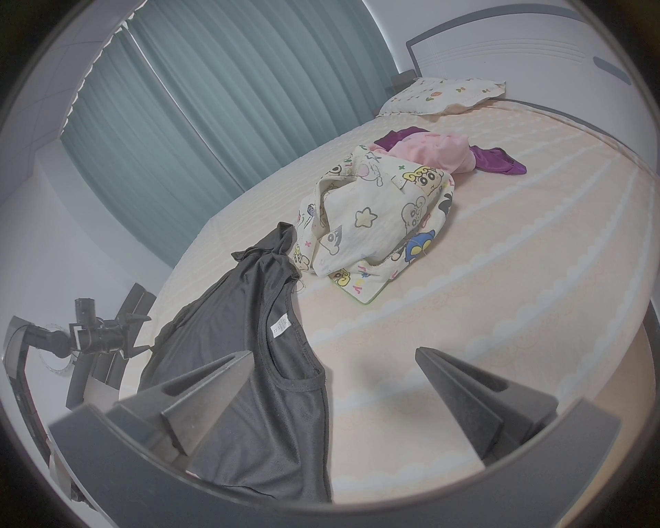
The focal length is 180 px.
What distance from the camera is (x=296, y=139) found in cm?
129.5

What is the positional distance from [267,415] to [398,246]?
234mm

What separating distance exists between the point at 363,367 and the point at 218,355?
24.0 cm

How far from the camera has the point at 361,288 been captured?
0.21 metres

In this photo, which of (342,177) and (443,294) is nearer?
(443,294)

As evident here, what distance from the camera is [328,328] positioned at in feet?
0.67

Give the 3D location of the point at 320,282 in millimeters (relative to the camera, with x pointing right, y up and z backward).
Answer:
(-13, -25, -257)

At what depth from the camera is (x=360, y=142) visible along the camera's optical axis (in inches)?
26.53

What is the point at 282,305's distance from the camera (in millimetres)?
255

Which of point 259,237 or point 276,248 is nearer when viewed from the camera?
point 276,248

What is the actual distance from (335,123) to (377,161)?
1482 mm

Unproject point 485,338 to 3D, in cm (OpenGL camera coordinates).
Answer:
(13.6, -6.5, -11.7)

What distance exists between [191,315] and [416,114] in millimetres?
1106

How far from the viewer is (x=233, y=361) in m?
0.07

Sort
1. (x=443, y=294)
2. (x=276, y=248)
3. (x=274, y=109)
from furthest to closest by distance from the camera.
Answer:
1. (x=274, y=109)
2. (x=276, y=248)
3. (x=443, y=294)

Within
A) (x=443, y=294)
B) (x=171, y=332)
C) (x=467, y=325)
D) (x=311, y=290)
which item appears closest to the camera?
(x=467, y=325)

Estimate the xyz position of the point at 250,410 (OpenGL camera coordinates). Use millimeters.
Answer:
(-93, -172, -163)

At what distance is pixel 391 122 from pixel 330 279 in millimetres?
926

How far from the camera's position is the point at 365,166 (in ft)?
0.63

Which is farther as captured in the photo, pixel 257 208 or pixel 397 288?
pixel 257 208

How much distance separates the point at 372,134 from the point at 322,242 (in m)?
0.76

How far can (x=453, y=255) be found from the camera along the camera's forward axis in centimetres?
18.3

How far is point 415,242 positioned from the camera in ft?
0.62
